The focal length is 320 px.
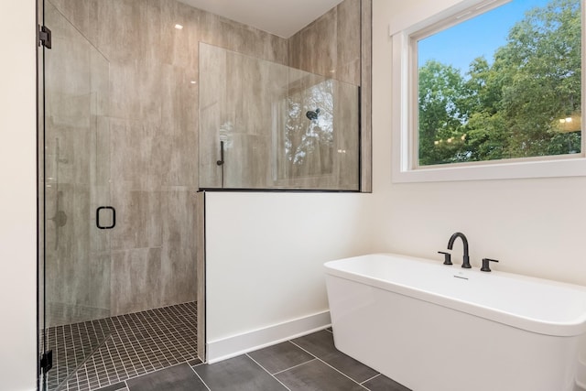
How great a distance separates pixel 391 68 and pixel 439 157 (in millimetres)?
870

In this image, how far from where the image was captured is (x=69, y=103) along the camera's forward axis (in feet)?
6.66

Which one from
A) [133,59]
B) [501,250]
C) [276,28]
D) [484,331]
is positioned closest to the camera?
[484,331]

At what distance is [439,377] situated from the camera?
1607 millimetres

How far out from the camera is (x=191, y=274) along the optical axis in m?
3.31

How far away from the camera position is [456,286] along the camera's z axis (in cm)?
212

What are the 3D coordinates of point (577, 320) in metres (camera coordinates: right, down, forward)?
(1.09, 0.48, 1.24)

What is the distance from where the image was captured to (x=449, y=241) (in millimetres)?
2270

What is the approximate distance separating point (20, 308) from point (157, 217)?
5.18ft

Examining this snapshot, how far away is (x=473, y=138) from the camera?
2.34m

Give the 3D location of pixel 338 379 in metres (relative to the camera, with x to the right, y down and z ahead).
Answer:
(0.26, 1.06, 1.86)

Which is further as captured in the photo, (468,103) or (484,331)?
(468,103)

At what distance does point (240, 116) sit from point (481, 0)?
1.88 meters

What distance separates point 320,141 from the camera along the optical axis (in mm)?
2965

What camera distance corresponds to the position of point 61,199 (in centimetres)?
195

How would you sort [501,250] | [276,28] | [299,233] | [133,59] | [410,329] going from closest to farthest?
[410,329] < [501,250] < [299,233] < [133,59] < [276,28]

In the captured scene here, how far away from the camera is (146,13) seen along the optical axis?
3049 mm

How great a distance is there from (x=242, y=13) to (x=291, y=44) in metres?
0.75

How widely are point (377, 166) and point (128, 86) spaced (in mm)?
2394

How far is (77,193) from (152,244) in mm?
1079

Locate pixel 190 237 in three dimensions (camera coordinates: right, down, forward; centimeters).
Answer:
(-105, 43, 332)

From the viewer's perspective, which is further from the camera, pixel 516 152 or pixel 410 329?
pixel 516 152

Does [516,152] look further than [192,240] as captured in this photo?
No
